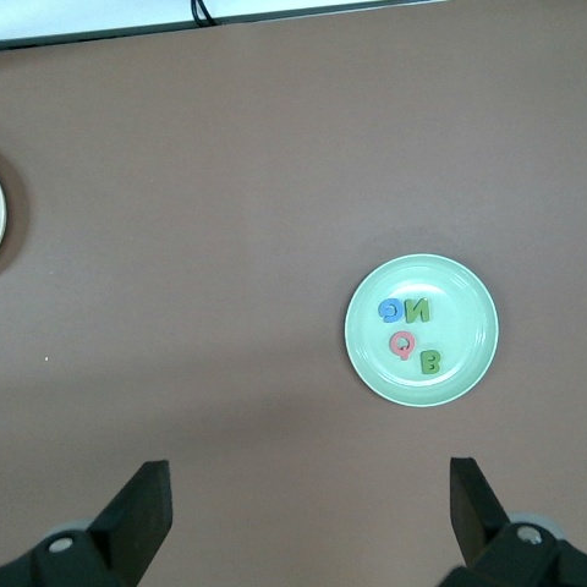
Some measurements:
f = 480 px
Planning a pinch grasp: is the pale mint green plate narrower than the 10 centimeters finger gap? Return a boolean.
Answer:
False
